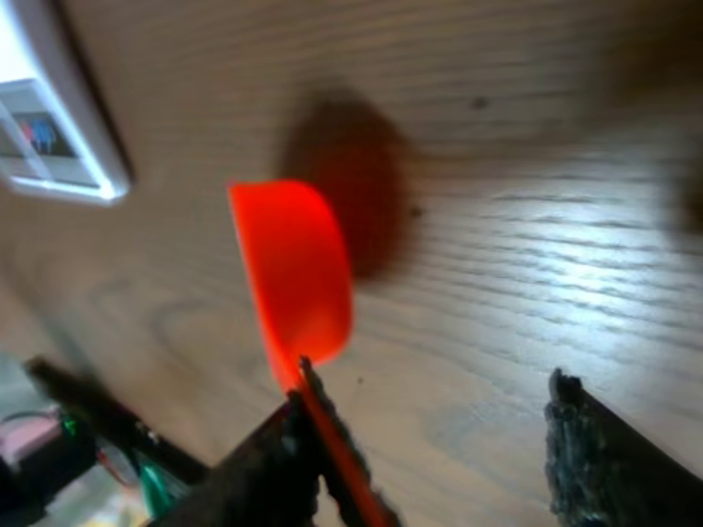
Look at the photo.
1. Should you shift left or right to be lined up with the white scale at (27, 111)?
Left.
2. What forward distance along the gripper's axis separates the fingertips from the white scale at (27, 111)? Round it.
17 centimetres.
